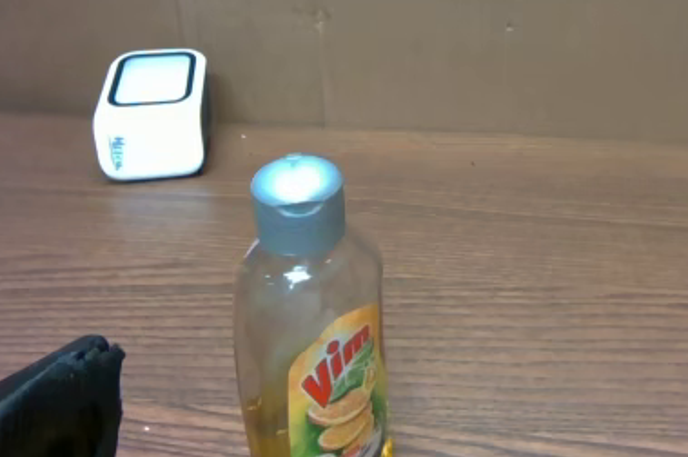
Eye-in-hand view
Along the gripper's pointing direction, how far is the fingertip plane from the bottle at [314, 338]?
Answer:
8.9 cm.
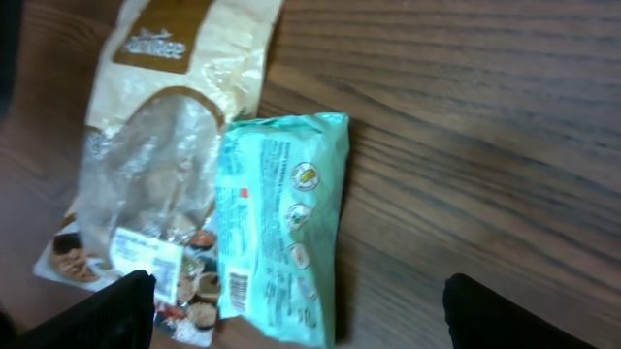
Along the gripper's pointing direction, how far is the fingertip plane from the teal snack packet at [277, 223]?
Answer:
5.3 cm.
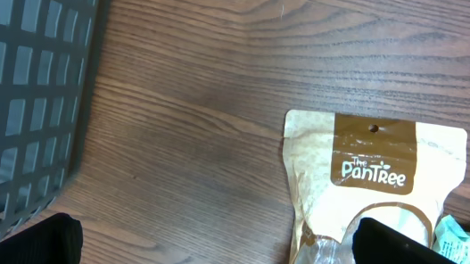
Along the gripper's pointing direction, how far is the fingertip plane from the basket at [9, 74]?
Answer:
10.9 cm.
